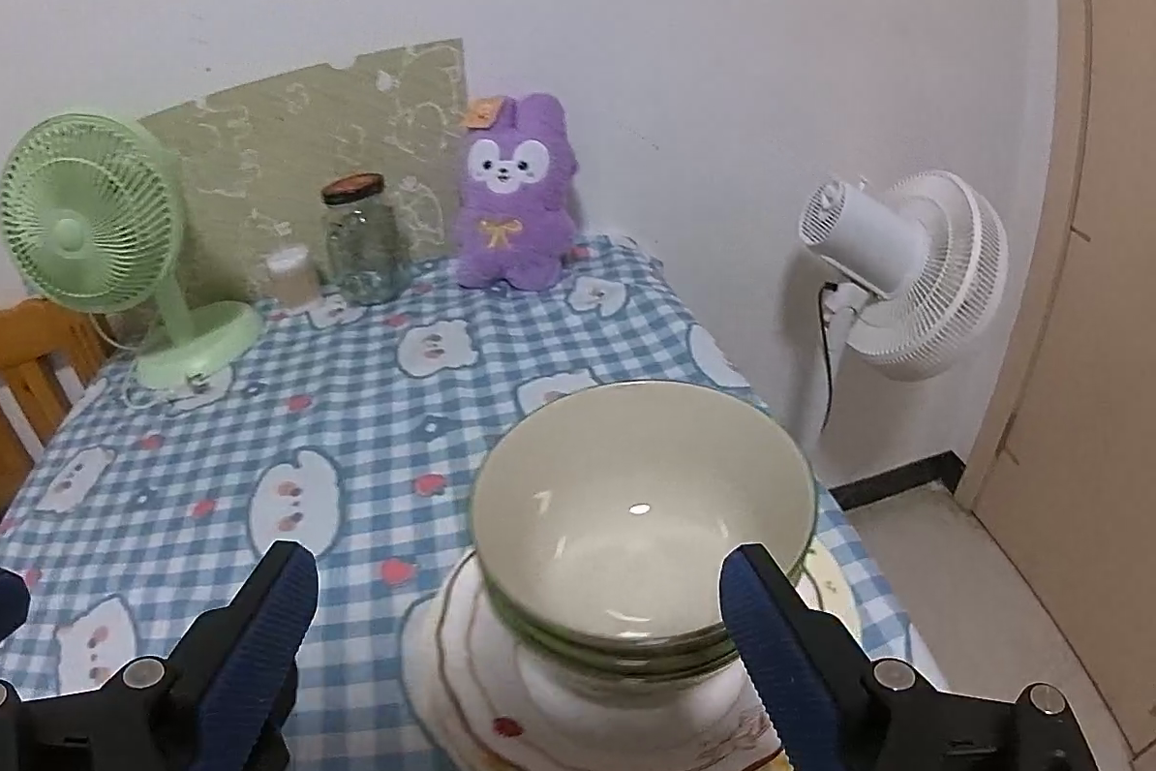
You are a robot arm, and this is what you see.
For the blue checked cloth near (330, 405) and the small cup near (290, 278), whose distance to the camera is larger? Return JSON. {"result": "small cup"}
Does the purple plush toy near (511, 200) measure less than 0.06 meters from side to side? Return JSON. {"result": false}
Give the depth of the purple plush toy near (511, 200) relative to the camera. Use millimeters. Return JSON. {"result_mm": 613}
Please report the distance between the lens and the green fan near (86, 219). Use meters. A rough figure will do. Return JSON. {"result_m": 0.43}
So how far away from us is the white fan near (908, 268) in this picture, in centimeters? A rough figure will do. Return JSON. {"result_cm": 61}
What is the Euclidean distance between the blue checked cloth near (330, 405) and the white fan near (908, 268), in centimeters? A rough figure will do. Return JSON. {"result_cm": 68}
